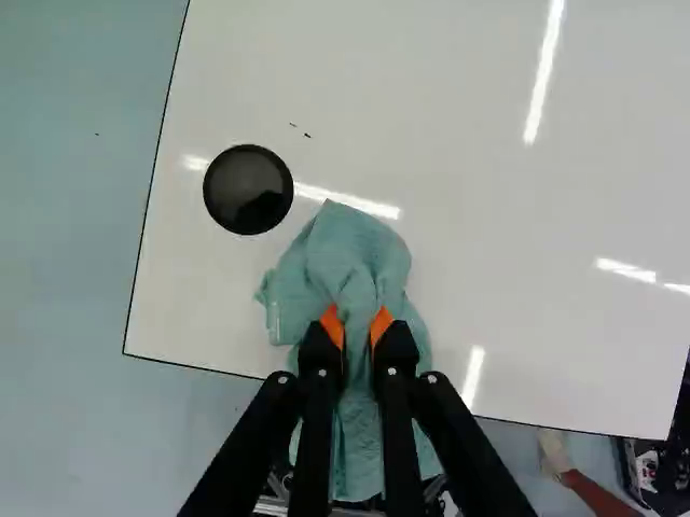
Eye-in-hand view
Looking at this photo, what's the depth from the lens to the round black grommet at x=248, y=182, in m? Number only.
0.259
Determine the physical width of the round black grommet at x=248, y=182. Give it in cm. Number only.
9.0
